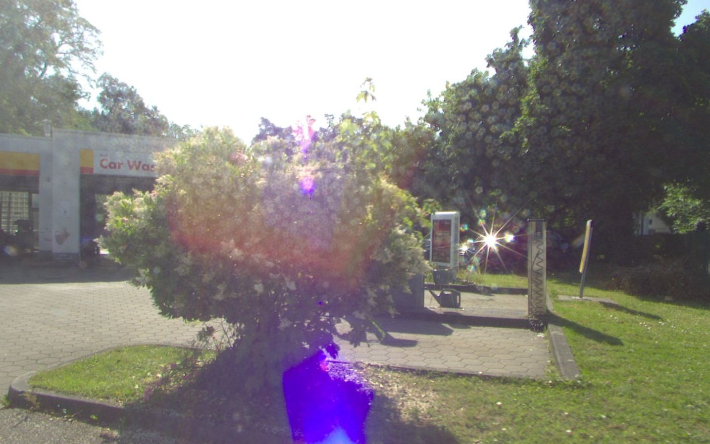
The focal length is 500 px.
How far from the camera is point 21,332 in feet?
22.2

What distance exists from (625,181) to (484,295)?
19.2 feet

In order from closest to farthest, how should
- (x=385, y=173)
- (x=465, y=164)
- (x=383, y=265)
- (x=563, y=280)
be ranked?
(x=383, y=265)
(x=385, y=173)
(x=563, y=280)
(x=465, y=164)

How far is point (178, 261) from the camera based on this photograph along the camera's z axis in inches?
143

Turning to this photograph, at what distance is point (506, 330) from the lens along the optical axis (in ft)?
24.5

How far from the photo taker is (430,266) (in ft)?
13.2

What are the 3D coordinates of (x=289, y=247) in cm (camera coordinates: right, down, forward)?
(-50, 19, 376)

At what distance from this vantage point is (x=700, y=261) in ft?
46.7

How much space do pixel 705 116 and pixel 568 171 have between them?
341 centimetres

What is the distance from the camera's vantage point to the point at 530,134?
610 inches

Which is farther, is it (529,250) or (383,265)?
(529,250)

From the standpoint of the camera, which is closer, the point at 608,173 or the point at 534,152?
the point at 608,173

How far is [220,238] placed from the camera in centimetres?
357

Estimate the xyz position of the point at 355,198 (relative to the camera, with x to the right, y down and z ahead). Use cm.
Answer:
(0, -17, 365)

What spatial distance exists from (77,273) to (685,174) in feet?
55.3

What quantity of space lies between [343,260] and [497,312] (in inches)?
207

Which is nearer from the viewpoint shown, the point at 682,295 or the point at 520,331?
the point at 520,331

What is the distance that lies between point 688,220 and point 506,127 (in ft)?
104

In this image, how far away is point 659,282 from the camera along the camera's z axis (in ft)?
36.3

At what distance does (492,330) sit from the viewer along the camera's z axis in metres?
7.41

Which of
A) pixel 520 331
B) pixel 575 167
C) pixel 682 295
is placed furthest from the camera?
pixel 575 167

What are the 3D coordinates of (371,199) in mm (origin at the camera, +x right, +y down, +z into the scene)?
(116, -154, 3670)

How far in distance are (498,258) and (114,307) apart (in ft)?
38.4
